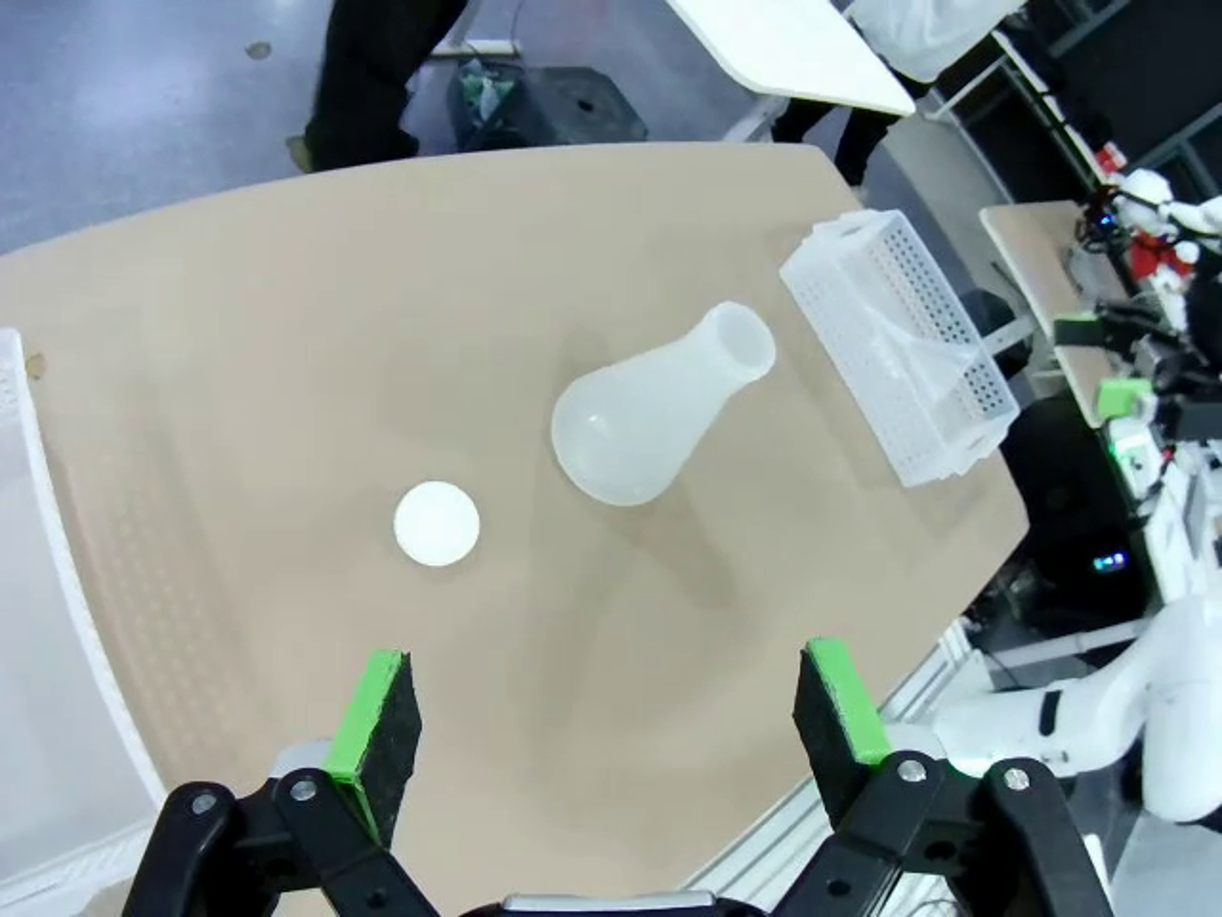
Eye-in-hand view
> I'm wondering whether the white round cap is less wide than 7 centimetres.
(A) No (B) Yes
B
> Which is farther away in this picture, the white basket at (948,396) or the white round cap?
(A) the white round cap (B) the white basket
B
